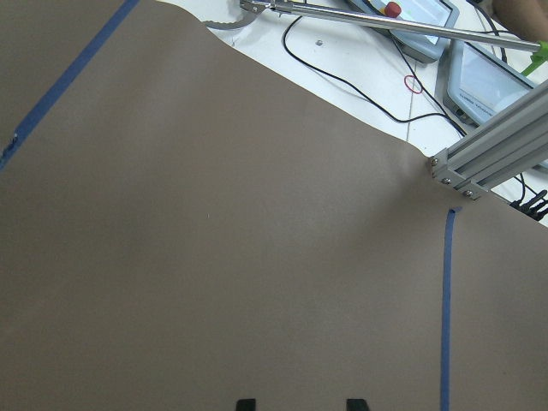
Report the depth value at the surface at x=300, y=253. Measure in centimeters. Answer in a sentence.
The surface at x=300, y=253 sits 34.8 cm from the camera.
For this image, determine the depth of the surface at x=269, y=43. Measure in centimeters. Answer in a sentence.
The distance between the camera and the surface at x=269, y=43 comes out to 61.0 cm.
Kindly provide the distance between the surface at x=399, y=159 and the surface at x=300, y=253. Measure in centimeters. Answer in a sentence.
From the surface at x=399, y=159 to the surface at x=300, y=253 it is 18.4 cm.
Guess how far the surface at x=399, y=159 is from the lens. Measure in centimeters. Answer in a sentence.
The distance from the camera to the surface at x=399, y=159 is 45.2 cm.
how far is it the surface at x=42, y=134 to the surface at x=61, y=217
Measure in centimeters. Answer in a sentence.
The Euclidean distance from the surface at x=42, y=134 to the surface at x=61, y=217 measures 7.0 cm.
What depth does the camera see the surface at x=61, y=217 at, in centimeters? Answer in a sentence.
As far as I can tell, the surface at x=61, y=217 is 28.2 cm from the camera.
